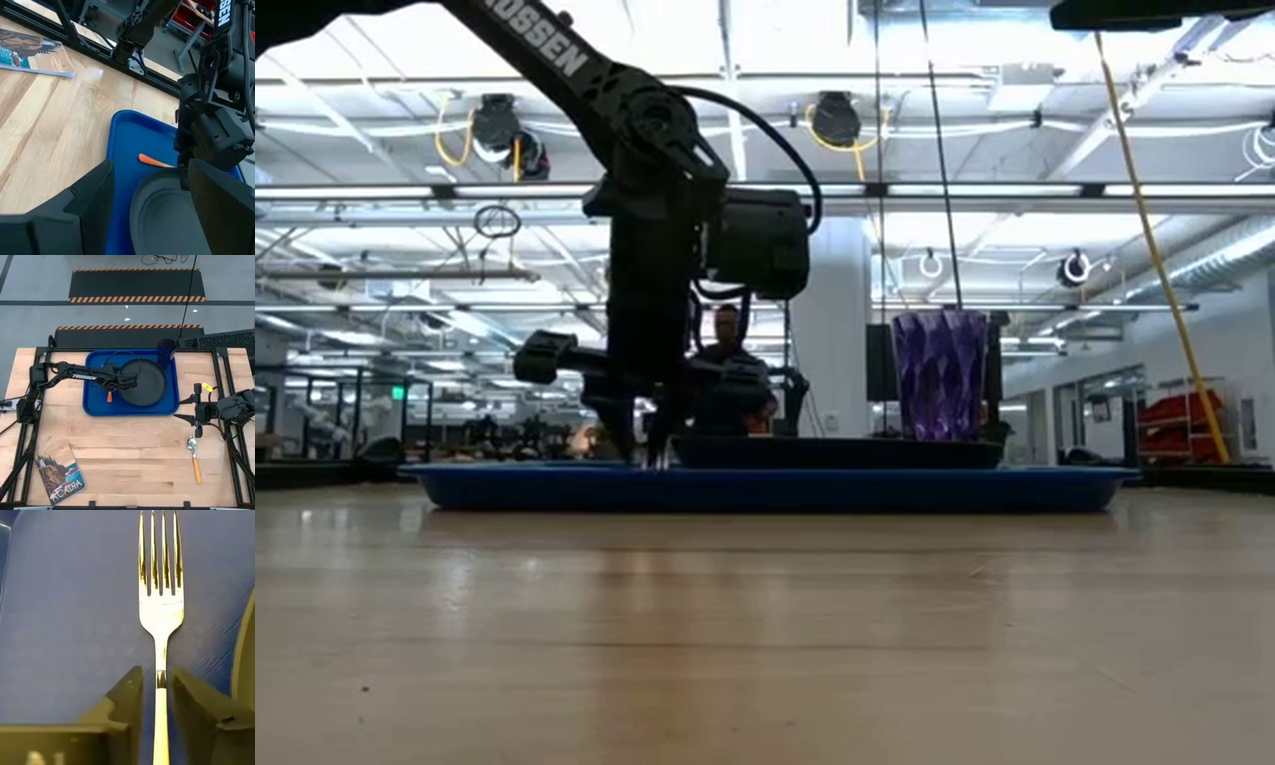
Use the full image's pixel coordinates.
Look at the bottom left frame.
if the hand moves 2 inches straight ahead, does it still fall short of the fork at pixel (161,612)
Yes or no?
no
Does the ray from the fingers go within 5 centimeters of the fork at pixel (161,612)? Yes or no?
yes
